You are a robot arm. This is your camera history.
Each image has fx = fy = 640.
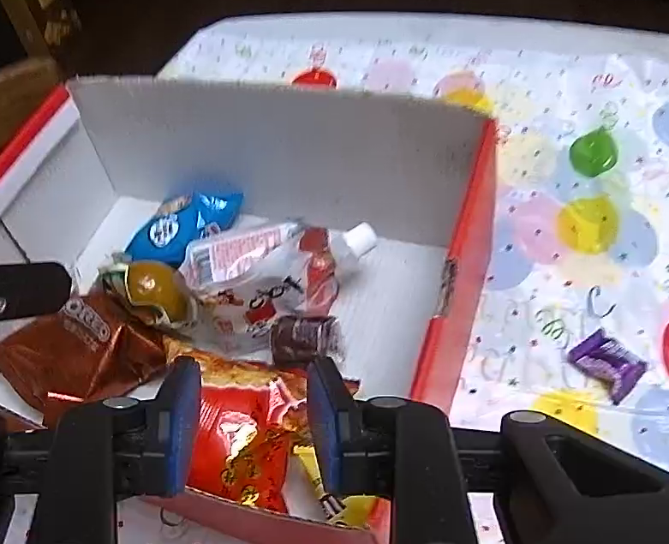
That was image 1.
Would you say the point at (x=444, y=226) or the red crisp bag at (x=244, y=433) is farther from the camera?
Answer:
point at (x=444, y=226)
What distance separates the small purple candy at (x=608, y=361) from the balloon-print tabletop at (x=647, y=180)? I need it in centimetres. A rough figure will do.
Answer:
15
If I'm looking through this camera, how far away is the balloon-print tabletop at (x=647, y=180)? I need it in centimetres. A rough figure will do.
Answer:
40
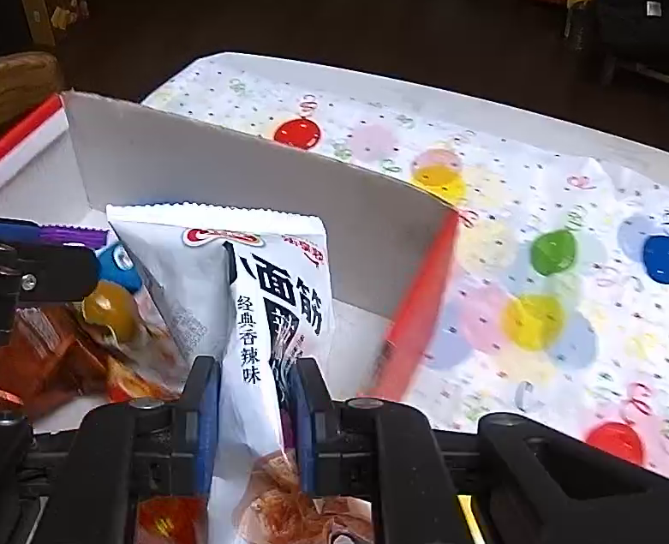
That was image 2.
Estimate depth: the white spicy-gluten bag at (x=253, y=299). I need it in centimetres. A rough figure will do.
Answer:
14
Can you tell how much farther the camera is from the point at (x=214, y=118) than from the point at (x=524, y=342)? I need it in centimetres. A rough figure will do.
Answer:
15
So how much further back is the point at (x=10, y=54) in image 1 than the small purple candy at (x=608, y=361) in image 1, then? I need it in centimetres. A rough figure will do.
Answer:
168
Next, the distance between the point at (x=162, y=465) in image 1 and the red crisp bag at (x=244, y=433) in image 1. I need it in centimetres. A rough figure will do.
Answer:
19
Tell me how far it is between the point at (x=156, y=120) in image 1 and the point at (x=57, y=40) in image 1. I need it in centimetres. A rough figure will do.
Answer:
201
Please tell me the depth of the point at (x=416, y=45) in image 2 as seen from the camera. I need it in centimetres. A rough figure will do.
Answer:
203
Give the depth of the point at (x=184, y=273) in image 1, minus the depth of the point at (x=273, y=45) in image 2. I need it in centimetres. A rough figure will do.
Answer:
-171
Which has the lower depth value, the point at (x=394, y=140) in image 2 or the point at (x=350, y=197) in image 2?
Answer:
point at (x=350, y=197) in image 2
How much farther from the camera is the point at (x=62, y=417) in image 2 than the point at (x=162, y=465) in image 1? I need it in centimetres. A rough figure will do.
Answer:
25
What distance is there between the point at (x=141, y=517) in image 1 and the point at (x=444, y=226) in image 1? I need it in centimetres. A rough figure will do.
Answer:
23
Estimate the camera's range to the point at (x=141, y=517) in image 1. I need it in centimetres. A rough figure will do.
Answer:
31
